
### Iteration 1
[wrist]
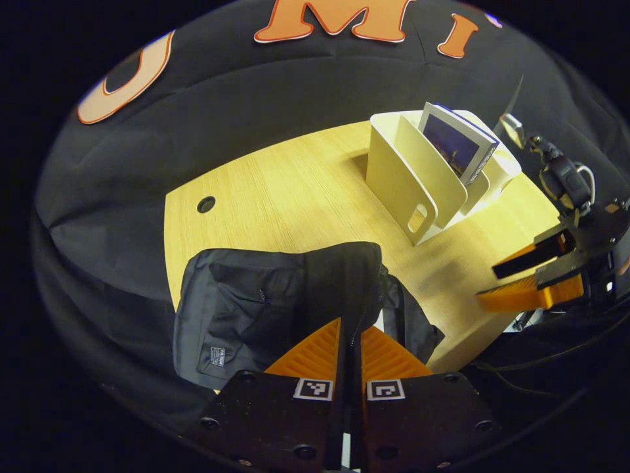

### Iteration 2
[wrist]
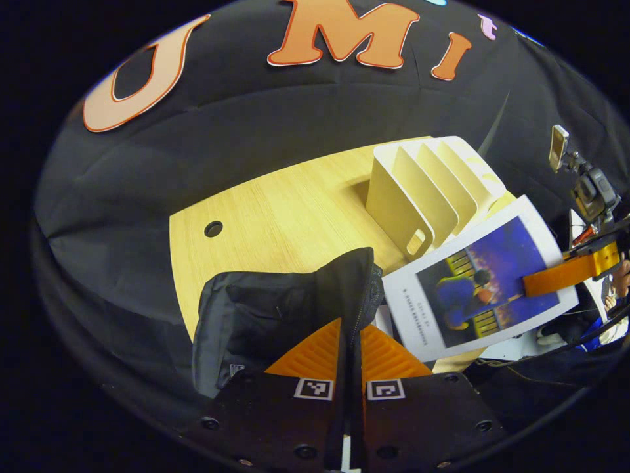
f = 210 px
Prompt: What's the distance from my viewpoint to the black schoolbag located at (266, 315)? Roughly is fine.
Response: Approx. 14 inches

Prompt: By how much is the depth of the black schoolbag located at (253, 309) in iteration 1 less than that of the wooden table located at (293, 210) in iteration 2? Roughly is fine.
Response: 9 inches

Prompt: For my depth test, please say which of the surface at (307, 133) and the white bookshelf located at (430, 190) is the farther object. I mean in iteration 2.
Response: The surface at (307, 133)

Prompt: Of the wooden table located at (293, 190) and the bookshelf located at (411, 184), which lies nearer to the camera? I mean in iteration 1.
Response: The bookshelf

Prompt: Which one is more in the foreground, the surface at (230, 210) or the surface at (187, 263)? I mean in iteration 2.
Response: The surface at (187, 263)

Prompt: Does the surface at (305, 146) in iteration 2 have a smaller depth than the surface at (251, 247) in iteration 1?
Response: No

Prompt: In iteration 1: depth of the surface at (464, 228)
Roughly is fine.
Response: Approx. 16 inches

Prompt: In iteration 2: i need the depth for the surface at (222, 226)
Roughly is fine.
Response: Approx. 21 inches

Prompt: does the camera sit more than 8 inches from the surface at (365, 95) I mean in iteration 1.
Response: Yes

